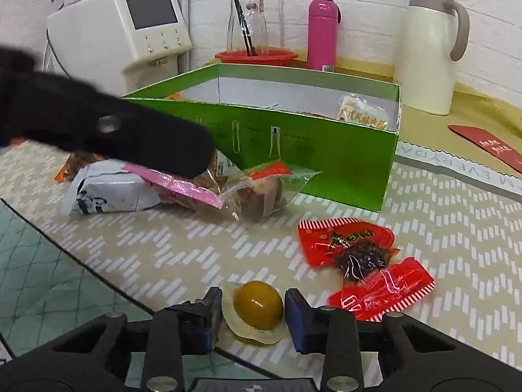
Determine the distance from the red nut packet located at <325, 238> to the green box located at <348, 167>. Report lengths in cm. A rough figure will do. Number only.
6
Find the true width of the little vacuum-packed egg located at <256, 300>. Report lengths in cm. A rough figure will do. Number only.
2
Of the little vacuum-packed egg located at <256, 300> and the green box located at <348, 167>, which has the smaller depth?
little vacuum-packed egg
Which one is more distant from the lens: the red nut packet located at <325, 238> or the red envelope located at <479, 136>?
red envelope
